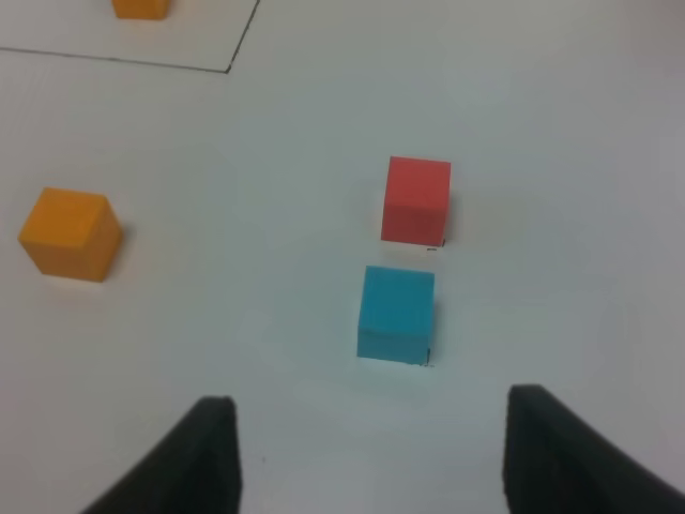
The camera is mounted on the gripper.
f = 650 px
How far must the end effector move forward until its tips are level with the red cube seen at (x=417, y=198)? (in centimetres)
=> About 29.3 cm
In the direction the gripper is pointing, how far off is the orange cube seen at (x=69, y=232)? (in centimetres)
=> About 27.5 cm
can u tell if the orange cube seen at (x=69, y=232) is left or right of gripper
=> Left
Forward gap along the gripper's pointing direction between gripper tips and the blue cube seen at (x=397, y=313)? (in centimetres)
=> About 22.8 cm
Left of the end effector or right of it, where's the red cube seen at (x=417, y=198)?
=> Right
